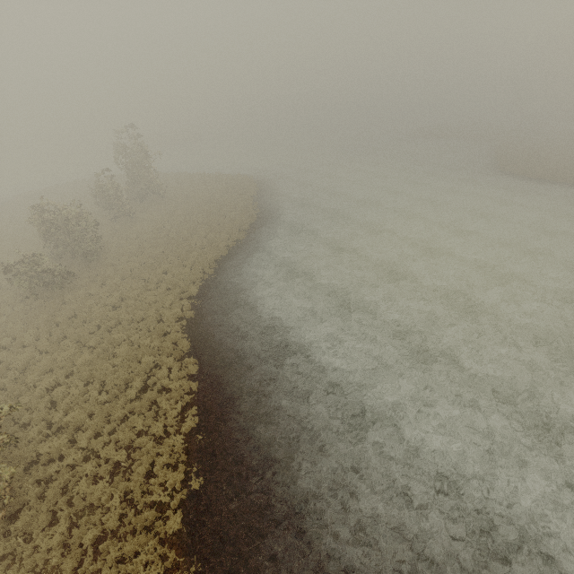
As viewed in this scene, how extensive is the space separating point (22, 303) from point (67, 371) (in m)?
8.22

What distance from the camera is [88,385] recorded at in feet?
44.8

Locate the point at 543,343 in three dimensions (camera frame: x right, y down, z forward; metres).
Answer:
(13.61, 2.97, 15.20)

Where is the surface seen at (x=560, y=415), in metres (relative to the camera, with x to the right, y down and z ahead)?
(11.39, 5.35, 11.93)

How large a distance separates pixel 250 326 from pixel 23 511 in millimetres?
10972

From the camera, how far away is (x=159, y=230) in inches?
1072

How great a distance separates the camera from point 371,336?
1581 cm

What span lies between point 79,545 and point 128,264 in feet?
56.2

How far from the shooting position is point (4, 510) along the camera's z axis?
372 inches

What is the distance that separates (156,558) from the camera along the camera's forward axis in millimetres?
8547

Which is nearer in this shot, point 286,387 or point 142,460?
point 142,460

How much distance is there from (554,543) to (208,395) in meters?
12.7

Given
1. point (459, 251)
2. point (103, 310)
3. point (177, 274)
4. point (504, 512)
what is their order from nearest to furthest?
point (504, 512) < point (103, 310) < point (177, 274) < point (459, 251)

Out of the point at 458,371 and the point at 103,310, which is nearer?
the point at 458,371

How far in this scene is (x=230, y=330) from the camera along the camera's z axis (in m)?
16.4

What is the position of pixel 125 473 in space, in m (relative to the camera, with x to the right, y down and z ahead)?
(-5.91, 6.82, 10.47)

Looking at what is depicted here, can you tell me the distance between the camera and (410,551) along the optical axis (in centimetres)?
859

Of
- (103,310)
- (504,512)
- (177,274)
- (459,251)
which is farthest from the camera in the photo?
(459,251)

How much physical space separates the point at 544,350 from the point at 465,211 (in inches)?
766

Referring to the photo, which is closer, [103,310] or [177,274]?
[103,310]
